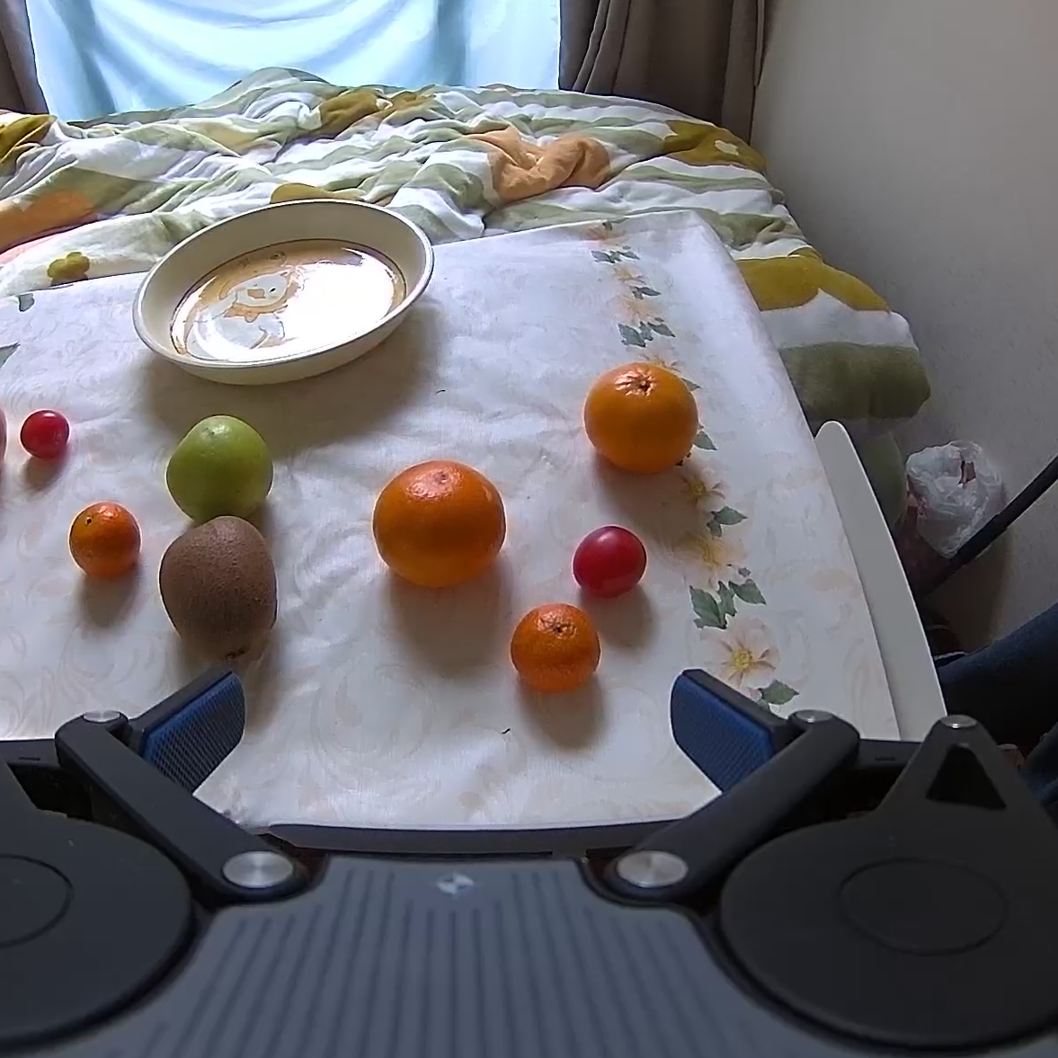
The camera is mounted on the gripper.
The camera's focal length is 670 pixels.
- Does the tomato @ (610, 562) measure wider than 0.5 inches across?
- yes
- Camera-wise, the cream plate or the plastic bag, which is closer?
- the cream plate
